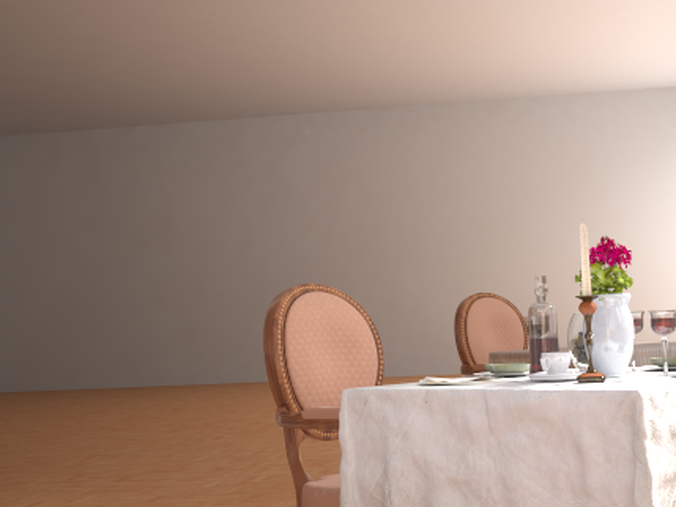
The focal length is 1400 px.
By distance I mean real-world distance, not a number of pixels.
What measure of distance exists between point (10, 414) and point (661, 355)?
1144cm

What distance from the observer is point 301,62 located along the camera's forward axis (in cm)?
1699

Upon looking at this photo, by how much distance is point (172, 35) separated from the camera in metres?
15.2

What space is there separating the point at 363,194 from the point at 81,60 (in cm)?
575

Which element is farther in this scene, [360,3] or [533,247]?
[533,247]

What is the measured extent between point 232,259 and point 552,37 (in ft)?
23.4

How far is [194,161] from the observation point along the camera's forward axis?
21.5 m

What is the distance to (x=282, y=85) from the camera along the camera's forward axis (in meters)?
18.6

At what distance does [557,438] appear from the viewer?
2597 mm

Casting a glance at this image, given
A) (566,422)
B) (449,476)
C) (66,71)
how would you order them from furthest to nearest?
(66,71), (449,476), (566,422)

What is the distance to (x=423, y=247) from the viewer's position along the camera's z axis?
20649 millimetres

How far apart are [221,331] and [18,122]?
428 centimetres

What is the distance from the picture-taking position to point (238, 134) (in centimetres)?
2134

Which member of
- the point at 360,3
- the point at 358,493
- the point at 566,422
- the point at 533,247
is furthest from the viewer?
the point at 533,247

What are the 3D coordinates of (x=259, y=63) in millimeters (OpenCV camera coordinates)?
(-941, -2283, 16994)

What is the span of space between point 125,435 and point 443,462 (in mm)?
8852

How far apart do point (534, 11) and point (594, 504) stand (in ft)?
41.4

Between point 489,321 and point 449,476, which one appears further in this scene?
point 489,321

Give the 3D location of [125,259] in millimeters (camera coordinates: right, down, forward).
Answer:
(-3258, 90, 21678)

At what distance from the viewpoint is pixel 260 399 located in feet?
52.7

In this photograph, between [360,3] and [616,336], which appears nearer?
[616,336]

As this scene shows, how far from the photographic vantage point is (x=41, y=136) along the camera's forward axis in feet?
72.4

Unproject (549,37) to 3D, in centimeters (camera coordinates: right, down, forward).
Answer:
(243, -249, 1603)
